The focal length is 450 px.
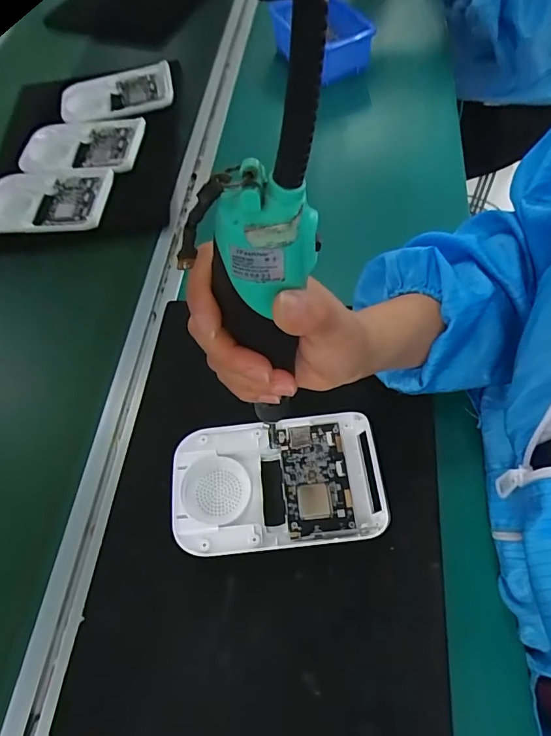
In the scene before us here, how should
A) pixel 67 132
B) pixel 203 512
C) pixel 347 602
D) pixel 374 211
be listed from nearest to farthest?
pixel 347 602
pixel 203 512
pixel 67 132
pixel 374 211

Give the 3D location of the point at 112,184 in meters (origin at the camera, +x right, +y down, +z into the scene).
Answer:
(-0.191, -0.215, 0.531)

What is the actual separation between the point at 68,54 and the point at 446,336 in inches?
29.36

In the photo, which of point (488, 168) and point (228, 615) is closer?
point (228, 615)

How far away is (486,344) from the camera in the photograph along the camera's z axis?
1.096 feet

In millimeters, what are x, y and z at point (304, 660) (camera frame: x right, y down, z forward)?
(19, 191, 296)

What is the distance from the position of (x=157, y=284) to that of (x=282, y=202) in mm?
343

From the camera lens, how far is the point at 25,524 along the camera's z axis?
2.642 feet

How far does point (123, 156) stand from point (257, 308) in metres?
0.45

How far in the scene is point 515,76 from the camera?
28.52 inches

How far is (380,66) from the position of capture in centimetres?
64.2

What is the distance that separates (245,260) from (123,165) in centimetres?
43.2

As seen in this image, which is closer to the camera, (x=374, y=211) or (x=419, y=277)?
(x=419, y=277)

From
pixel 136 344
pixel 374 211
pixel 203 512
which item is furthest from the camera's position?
pixel 374 211

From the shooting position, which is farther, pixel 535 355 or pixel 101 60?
pixel 101 60

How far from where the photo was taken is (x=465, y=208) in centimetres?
93.9

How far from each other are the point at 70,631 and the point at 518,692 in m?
0.32

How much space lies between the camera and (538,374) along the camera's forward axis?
242 mm

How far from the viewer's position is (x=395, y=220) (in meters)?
0.90

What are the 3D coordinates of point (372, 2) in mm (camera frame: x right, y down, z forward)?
(157, -589, 730)

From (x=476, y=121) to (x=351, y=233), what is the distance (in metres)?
0.28

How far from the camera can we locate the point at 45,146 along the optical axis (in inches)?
22.41

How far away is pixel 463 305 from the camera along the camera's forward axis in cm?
29.7
